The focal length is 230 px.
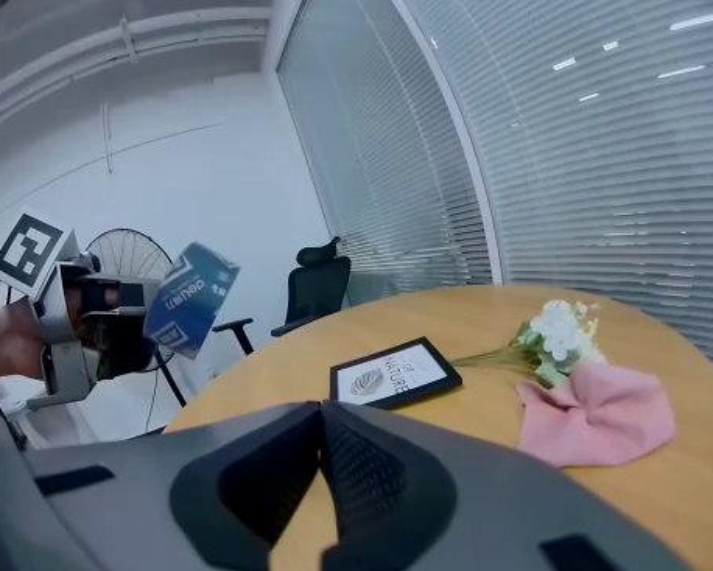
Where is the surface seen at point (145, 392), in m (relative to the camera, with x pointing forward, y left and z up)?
(1.138, 1.421, -0.757)

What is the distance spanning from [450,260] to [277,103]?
5.338 feet

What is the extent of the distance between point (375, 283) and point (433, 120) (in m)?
0.85

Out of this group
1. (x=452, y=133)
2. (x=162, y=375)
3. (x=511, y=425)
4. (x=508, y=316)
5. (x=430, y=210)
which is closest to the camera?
(x=511, y=425)

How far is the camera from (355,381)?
0.39 meters

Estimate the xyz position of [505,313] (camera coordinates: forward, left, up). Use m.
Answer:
(0.500, -0.338, -0.062)

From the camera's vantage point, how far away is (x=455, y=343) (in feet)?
1.48

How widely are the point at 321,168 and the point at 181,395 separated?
1.64 meters

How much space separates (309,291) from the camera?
4.550ft

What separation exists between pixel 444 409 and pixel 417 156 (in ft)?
2.69

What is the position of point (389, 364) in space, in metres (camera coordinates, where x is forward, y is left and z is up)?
(0.415, -0.062, -0.143)

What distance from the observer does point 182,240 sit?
4.103 ft

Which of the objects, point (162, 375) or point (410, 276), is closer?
point (410, 276)

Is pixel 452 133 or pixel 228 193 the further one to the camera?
pixel 228 193

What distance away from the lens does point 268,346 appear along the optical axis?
2.240 ft

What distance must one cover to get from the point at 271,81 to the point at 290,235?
1.21 meters

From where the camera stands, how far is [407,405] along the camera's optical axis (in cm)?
32.4

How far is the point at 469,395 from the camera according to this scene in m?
0.31

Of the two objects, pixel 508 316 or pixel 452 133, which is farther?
pixel 452 133

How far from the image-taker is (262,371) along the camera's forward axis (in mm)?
531

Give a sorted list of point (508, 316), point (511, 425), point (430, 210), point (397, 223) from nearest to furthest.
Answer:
point (511, 425), point (508, 316), point (430, 210), point (397, 223)

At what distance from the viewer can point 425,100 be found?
66.9 cm

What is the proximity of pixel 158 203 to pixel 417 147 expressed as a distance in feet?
5.13
